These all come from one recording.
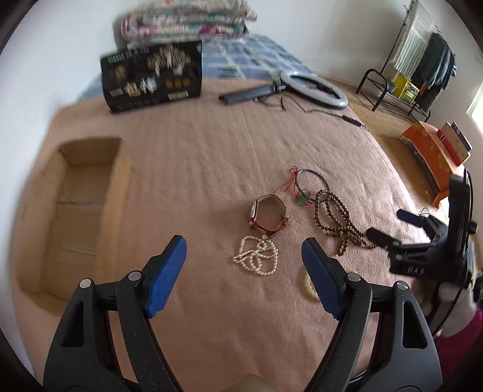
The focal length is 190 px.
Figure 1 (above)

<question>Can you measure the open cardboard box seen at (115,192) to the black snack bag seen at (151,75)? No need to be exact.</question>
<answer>About 281 millimeters</answer>
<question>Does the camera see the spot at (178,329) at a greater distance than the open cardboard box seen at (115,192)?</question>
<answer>Nope</answer>
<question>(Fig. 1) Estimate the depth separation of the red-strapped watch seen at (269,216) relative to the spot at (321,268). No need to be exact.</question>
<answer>About 188 millimeters</answer>
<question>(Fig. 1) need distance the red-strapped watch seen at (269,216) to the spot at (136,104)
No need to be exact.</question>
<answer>About 380 millimeters</answer>
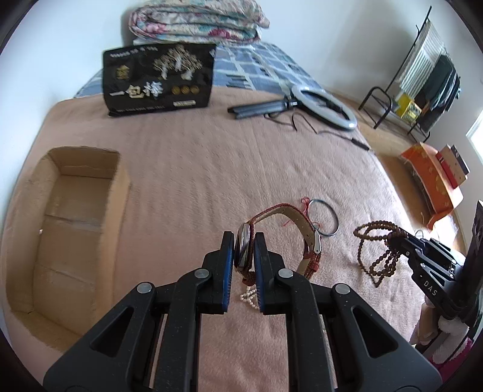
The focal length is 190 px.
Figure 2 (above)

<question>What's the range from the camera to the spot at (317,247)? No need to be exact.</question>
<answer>About 113 millimeters</answer>
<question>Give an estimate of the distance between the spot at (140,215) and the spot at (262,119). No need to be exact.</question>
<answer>About 326 millimeters</answer>
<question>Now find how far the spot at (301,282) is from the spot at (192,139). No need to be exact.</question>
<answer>About 309 millimeters</answer>
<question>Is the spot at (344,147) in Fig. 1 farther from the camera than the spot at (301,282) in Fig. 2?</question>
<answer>Yep</answer>
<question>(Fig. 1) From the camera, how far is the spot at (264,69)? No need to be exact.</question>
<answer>About 612 millimeters</answer>
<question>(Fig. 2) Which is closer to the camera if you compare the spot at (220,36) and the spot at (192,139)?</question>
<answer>The spot at (192,139)</answer>
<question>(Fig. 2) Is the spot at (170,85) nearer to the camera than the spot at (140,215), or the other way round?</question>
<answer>The spot at (140,215)</answer>
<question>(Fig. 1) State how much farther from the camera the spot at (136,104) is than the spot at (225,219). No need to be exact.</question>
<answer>About 91 millimeters</answer>
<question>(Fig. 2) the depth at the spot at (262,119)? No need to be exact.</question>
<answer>About 409 millimeters</answer>
